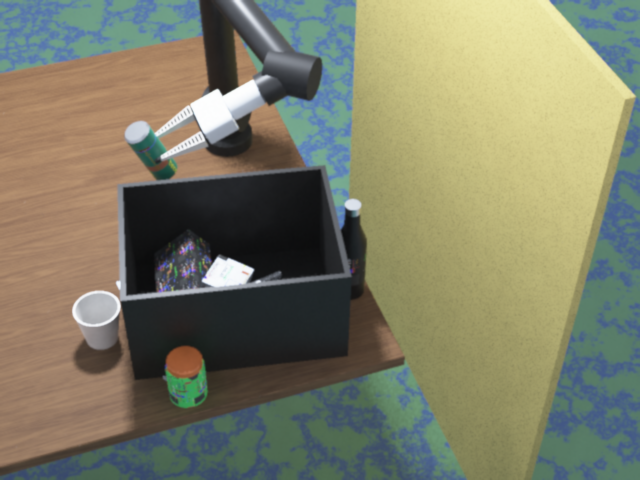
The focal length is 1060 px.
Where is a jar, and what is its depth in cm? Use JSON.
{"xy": [186, 377], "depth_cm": 186.2}
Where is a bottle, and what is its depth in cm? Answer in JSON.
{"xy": [355, 246], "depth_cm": 201.5}
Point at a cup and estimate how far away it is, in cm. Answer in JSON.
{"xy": [97, 314], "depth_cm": 204.0}
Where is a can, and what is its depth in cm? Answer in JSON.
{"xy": [150, 150], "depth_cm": 203.2}
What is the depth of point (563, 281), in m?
2.07
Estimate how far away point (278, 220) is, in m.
2.14
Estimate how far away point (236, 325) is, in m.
1.90
